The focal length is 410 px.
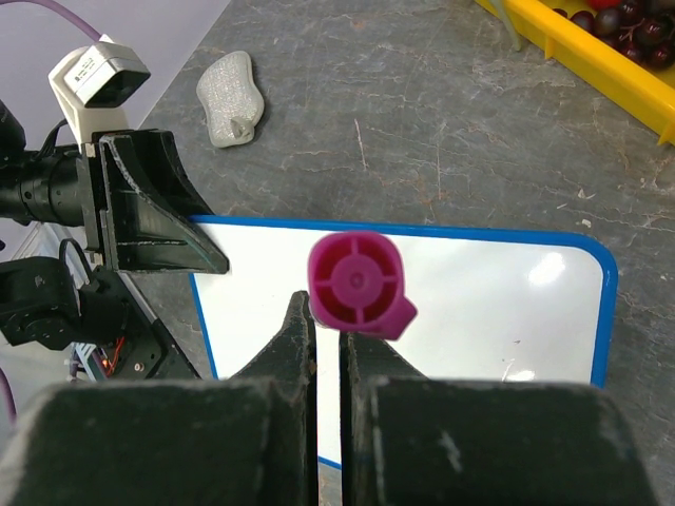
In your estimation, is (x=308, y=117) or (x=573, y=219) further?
(x=308, y=117)

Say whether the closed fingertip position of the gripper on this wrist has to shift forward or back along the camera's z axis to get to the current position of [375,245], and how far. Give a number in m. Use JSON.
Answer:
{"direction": "back", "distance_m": 0.066}

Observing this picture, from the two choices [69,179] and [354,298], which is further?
[69,179]

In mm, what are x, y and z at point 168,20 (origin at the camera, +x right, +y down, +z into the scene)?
(-266, -370, 648)

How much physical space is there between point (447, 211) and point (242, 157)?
0.277m

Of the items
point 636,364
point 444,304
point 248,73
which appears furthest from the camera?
point 248,73

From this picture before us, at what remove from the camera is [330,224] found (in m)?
0.258

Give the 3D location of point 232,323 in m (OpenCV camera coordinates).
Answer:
(-0.084, 0.057, 0.337)

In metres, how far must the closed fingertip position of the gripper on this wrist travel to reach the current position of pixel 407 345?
0.128

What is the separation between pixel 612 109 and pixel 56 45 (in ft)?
2.273

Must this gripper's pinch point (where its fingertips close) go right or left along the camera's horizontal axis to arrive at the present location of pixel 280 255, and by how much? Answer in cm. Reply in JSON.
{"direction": "left", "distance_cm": 3.6}

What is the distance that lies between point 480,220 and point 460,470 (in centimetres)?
35.9

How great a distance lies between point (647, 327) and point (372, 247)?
0.305m

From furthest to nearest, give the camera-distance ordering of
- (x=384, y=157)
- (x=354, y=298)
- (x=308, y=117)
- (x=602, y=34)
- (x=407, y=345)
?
(x=308, y=117)
(x=384, y=157)
(x=602, y=34)
(x=407, y=345)
(x=354, y=298)

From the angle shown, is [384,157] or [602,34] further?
[384,157]

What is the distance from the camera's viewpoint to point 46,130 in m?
0.628

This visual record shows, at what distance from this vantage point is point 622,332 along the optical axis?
0.297 metres

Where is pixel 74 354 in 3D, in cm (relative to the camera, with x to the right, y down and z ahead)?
(-35.9, 13.9, 56.0)

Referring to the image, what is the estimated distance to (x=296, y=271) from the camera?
0.282 m

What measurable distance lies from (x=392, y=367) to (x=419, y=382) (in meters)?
0.049

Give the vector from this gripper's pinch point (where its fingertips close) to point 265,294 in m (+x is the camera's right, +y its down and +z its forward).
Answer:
(-0.050, 0.012, 0.157)

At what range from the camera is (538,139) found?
36.3 cm

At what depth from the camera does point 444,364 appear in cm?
25.3

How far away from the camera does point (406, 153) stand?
0.419 metres

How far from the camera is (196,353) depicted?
1.537 feet

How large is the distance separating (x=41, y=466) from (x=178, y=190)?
334 millimetres

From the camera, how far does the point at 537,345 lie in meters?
0.219
